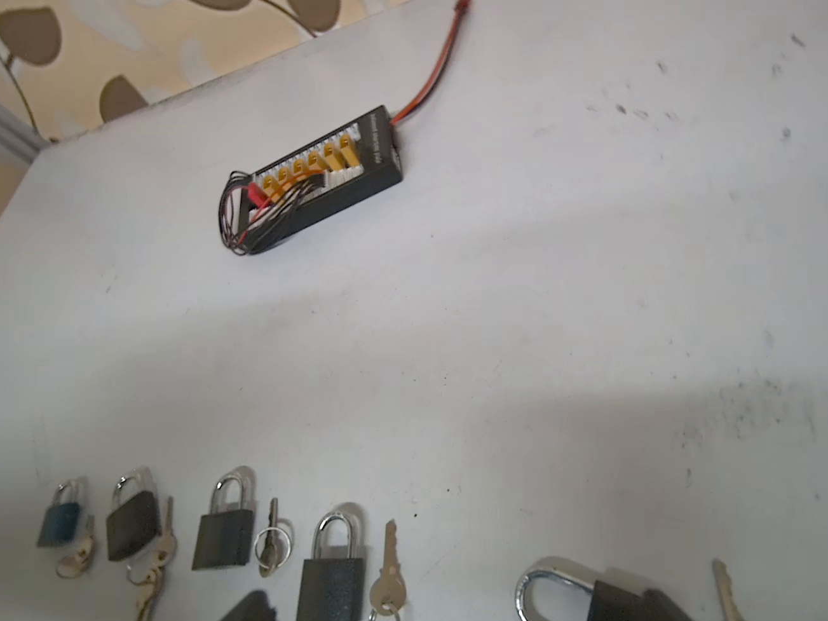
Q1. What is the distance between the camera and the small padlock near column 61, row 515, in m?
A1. It's 0.30m away.

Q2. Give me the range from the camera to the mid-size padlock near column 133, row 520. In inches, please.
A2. It's 11in away.

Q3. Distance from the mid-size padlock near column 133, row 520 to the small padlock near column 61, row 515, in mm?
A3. Close to 78mm.

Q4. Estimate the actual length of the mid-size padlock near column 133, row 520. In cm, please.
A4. I'd put the mid-size padlock near column 133, row 520 at 6cm.

